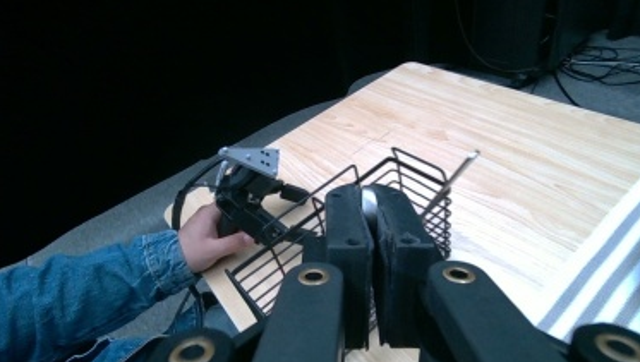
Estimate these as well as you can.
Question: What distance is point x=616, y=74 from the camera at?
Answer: 1.68 m

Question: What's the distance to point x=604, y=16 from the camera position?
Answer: 1.84 m

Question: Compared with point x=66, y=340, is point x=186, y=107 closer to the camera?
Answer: No

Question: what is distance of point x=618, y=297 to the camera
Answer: 0.35 m

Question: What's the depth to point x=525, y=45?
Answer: 1.59 m

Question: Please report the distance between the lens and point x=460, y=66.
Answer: 1.80 m

